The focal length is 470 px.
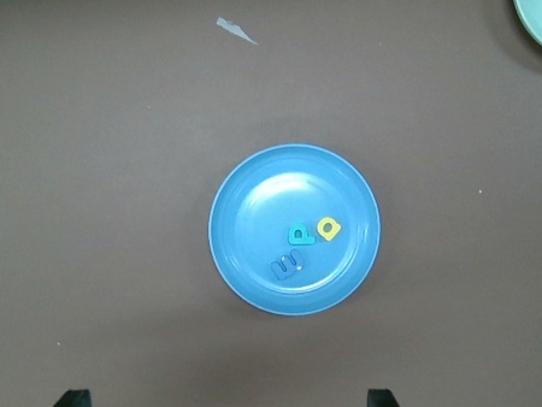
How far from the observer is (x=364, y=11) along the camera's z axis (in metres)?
0.565

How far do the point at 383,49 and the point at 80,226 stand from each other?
16.46 inches

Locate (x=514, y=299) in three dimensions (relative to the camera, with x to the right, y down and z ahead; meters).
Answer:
(0.300, 0.118, 0.574)

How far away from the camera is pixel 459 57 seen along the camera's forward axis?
0.572m

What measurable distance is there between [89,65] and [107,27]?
0.050 m

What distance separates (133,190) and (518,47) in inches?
19.47

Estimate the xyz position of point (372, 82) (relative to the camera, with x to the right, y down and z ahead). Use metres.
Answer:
(0.121, -0.144, 0.566)

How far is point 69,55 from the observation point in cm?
54.6

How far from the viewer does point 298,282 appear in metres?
0.551

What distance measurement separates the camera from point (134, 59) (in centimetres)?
55.1

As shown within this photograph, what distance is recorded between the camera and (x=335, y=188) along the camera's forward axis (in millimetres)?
551

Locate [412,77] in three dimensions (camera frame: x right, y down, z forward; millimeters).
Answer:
(169, -150, 568)

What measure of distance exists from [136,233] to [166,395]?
200 millimetres

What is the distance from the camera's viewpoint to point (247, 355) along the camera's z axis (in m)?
0.557

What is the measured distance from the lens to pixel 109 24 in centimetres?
54.9

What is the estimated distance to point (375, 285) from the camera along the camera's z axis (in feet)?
1.854

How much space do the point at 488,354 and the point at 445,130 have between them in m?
0.281

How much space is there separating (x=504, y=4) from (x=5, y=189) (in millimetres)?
636
